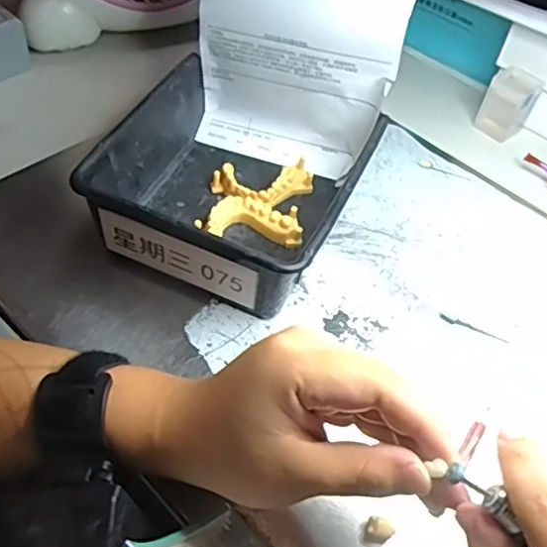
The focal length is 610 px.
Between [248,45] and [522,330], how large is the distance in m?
0.283

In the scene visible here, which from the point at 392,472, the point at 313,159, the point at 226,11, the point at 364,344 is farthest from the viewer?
the point at 313,159

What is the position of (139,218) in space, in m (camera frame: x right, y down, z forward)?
(-0.083, -0.034, 0.376)

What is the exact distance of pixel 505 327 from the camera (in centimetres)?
42.6

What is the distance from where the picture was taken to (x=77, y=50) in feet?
1.951

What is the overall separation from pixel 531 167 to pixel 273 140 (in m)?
0.221

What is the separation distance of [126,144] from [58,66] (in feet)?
0.672

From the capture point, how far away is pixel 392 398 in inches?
9.62

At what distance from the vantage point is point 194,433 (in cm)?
26.7

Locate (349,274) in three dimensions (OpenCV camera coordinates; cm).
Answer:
(5.3, 0.2, 44.2)

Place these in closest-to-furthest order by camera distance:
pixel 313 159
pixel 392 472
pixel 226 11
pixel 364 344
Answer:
pixel 392 472
pixel 364 344
pixel 226 11
pixel 313 159

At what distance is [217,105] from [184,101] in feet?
0.129

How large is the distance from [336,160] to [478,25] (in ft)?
0.792

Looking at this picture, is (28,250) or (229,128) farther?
(229,128)

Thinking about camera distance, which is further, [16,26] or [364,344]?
[16,26]

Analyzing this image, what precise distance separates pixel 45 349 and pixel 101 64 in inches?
14.47

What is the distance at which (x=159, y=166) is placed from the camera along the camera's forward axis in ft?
1.564

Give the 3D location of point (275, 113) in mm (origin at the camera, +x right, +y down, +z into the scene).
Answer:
(1, -128, 504)

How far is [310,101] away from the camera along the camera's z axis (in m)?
0.483

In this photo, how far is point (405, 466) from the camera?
0.797ft

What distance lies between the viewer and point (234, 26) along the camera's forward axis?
0.457m

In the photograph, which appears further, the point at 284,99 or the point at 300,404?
the point at 284,99

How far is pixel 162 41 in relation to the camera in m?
0.627
